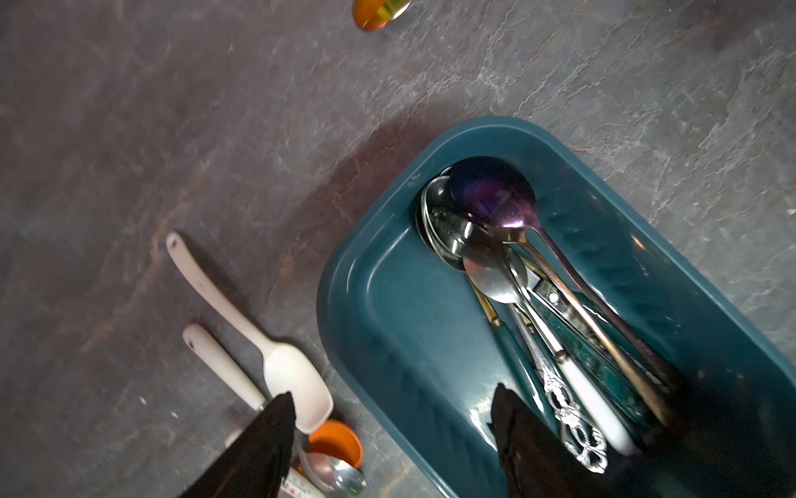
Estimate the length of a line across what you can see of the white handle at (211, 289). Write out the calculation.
True size: about 12.2 cm
Opposite edges: (166, 238), (268, 354)
Size in pixels = sqrt((268 - 166)^2 + (354 - 238)^2) = 154 px
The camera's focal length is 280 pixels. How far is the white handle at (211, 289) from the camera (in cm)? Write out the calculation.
Depth = focal length * true size / size in pixels = 280 * 12.2 / 154 = 22.2 cm
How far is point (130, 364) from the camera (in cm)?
23.0
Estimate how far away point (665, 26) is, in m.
0.21
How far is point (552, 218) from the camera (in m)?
0.19
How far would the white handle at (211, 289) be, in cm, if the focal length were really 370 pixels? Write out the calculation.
Depth = focal length * true size / size in pixels = 370 * 12.2 / 154 = 29.3 cm
